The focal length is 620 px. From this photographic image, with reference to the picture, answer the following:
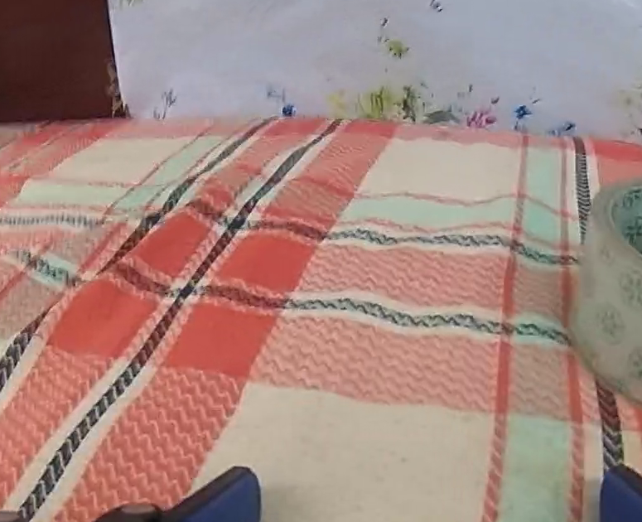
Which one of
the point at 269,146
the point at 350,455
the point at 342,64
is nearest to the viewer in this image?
the point at 350,455

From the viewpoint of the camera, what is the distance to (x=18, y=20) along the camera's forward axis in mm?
428

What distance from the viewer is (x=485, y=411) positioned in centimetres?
16.1

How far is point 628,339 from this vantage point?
15.3 cm

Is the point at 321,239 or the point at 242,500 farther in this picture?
the point at 321,239

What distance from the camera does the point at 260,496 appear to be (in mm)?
143

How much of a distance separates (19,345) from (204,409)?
0.264 ft

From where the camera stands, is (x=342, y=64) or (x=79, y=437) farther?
(x=342, y=64)

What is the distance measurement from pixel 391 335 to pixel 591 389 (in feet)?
0.209

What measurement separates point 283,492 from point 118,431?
0.175ft

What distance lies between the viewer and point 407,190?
0.277m

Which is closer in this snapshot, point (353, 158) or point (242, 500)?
point (242, 500)

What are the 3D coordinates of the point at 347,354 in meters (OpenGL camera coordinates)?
(0.008, -0.028, -0.186)

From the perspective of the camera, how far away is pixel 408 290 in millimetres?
211

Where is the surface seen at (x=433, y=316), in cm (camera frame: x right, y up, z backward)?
(3.6, -1.8, -19.8)

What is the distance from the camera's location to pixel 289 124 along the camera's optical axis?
1.221ft

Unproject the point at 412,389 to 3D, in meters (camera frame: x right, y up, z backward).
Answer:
(0.025, -0.036, -0.170)

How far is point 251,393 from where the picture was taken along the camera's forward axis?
6.87 inches

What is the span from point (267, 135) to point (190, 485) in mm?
244

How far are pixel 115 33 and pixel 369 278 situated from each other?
1.015 feet

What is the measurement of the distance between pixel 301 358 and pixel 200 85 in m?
0.290

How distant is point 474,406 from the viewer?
163mm

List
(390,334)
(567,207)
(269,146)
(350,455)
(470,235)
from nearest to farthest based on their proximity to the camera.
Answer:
(350,455) < (390,334) < (470,235) < (567,207) < (269,146)
